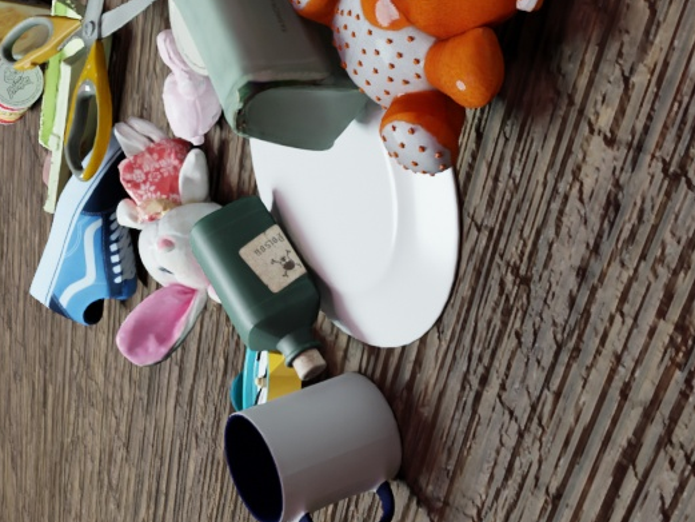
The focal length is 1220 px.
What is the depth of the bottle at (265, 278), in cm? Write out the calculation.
Opposite edges: (219, 209), (318, 379)
Real span across the line of sight ≈ 14.1 cm
Span in pixels = √((318 − 219)² + (379 − 209)²) = 197 px
Depth = focal length × real span ÷ span in pixels = 1220 × 14.1 ÷ 197 = 87.3 cm
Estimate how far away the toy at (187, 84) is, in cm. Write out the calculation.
Opposite edges: (164, 30), (201, 144)
Real span across the line of sight ≈ 9.3 cm
Span in pixels = √((201 − 164)² + (144 − 30)²) = 120 px
Depth = focal length × real span ÷ span in pixels = 1220 × 9.3 ÷ 120 = 94.5 cm
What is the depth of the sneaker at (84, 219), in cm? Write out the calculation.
Opposite edges: (113, 136), (57, 314)
Real span across the line of sight ≈ 18.0 cm
Span in pixels = √((113 − 57)² + (314 − 136)²) = 187 px
Depth = focal length × real span ÷ span in pixels = 1220 × 18.0 ÷ 187 = 117.4 cm
